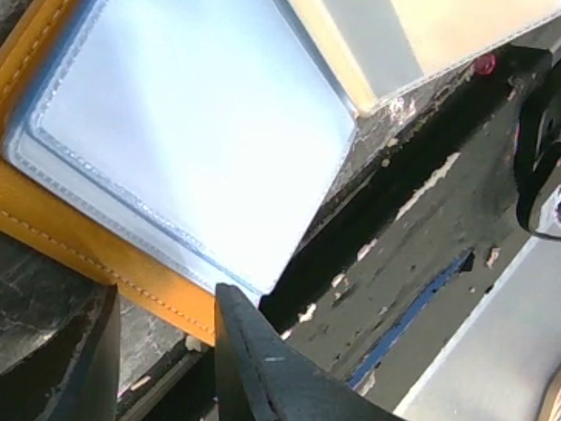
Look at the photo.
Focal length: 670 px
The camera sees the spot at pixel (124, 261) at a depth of 14.0 cm.
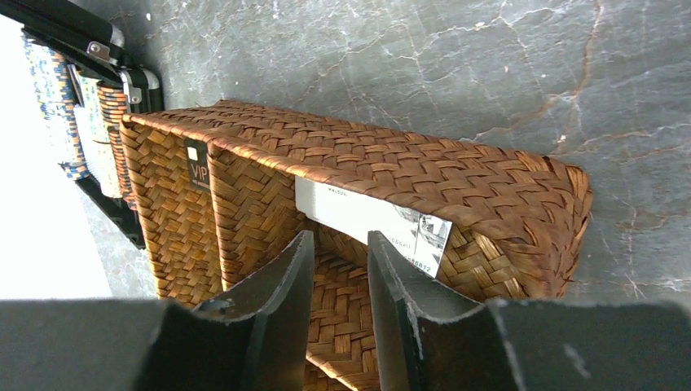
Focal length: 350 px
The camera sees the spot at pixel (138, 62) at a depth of 35.6 cm.
